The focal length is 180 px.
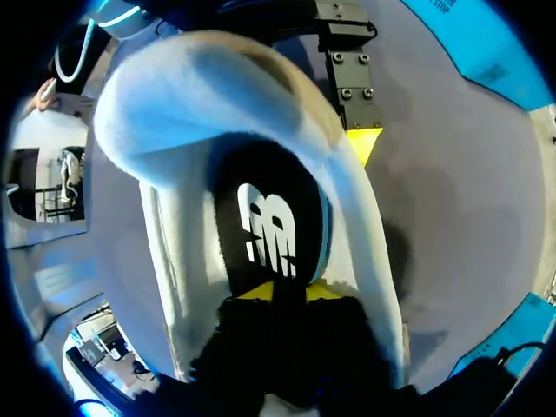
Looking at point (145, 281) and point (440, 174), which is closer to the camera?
point (440, 174)

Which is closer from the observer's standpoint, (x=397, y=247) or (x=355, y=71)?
(x=355, y=71)

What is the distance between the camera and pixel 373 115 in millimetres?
73

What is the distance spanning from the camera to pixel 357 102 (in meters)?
0.07

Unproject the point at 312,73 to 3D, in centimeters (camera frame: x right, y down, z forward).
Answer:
(1.8, -11.6, 11.8)

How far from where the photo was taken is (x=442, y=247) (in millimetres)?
118

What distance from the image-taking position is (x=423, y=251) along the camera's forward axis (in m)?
0.12

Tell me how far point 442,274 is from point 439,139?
122mm

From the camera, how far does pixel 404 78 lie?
0.350 feet

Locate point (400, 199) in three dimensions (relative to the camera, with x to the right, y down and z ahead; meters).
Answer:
(0.084, -0.011, 0.120)

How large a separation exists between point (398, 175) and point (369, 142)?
0.06 meters

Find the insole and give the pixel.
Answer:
(270, 226)

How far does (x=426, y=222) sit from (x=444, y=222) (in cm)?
2.1

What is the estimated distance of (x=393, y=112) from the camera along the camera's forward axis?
113 millimetres

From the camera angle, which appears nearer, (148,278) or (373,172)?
(373,172)

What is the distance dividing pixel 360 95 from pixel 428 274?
0.15 metres

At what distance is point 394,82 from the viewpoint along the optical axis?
4.29 inches

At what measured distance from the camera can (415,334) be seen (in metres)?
0.13
